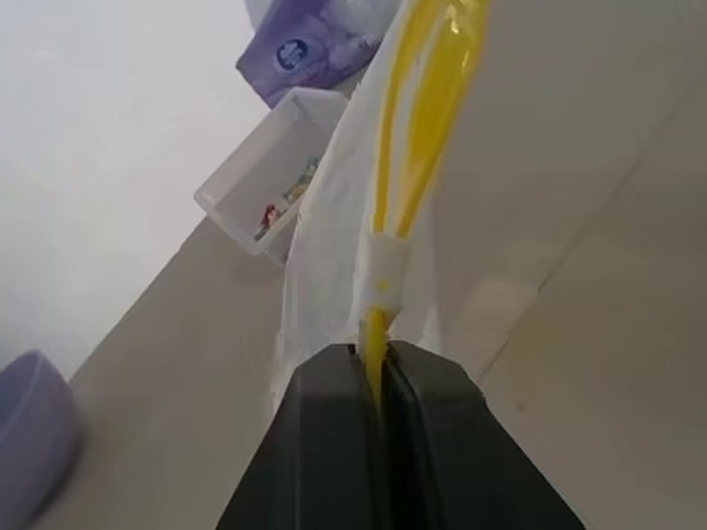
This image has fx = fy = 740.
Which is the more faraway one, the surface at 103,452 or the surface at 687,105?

surface at 103,452

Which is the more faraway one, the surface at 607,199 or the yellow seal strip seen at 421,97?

surface at 607,199

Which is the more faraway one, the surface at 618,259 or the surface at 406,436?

surface at 618,259

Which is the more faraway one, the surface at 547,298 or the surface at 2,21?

surface at 2,21

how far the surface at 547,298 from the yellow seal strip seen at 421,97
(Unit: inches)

6.4

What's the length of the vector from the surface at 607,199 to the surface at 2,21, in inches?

25.8

